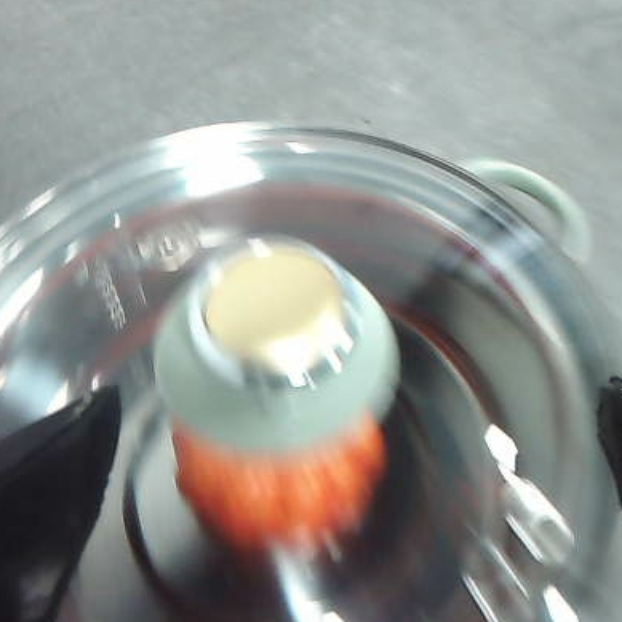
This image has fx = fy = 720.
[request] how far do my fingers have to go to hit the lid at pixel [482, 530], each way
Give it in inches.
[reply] right: 1.8 in; down: 5.1 in; forward: 4.6 in
